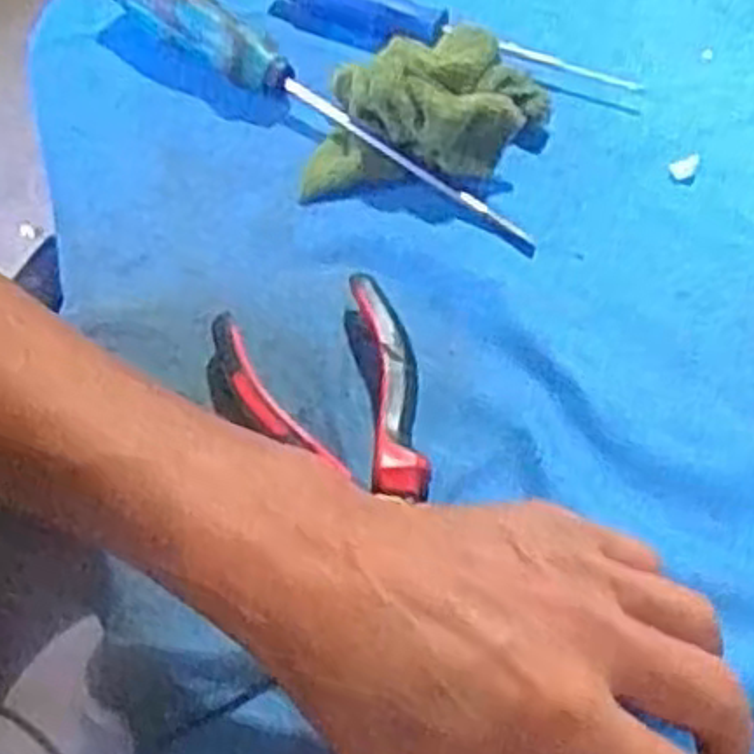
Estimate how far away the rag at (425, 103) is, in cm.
50.9
